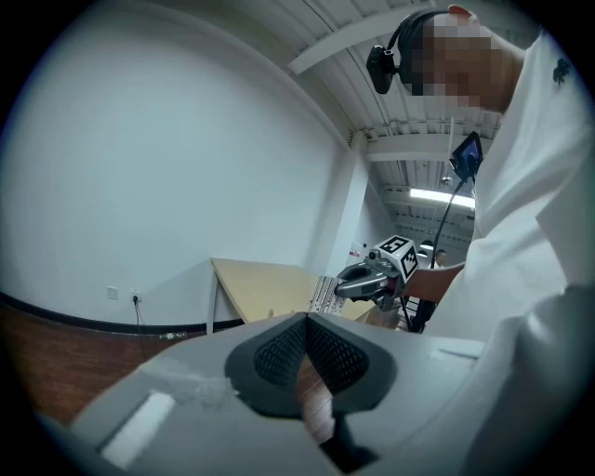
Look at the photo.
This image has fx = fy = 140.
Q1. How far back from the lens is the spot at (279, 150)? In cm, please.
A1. about 116 centimeters

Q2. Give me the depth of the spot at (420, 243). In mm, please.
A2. about 3636 millimeters

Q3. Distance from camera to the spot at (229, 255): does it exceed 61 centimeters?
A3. yes

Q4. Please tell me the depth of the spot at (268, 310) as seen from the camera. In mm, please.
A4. about 554 millimeters

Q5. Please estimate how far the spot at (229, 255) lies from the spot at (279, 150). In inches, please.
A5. about 41 inches

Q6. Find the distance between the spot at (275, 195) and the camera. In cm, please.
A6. about 124 centimeters

